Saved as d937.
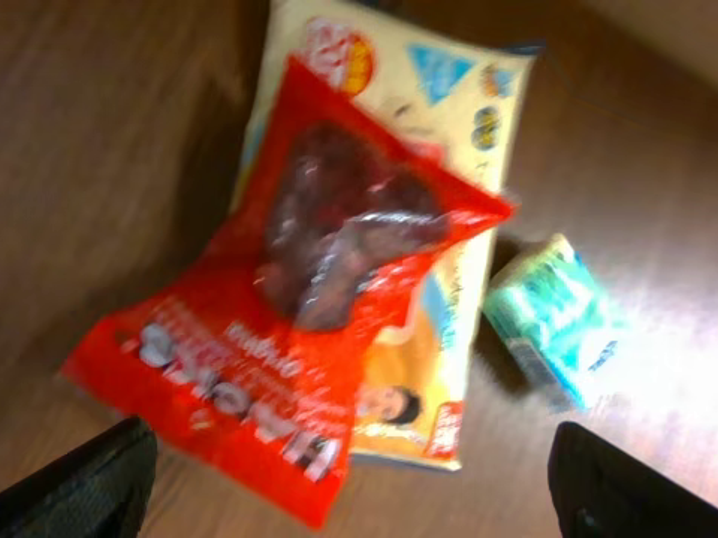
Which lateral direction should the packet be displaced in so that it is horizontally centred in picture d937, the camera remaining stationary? Left.
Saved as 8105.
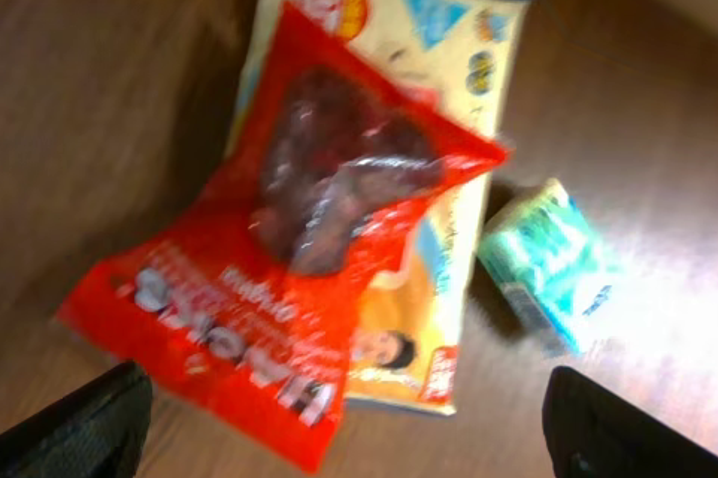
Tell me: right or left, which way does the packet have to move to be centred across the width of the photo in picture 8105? Left.
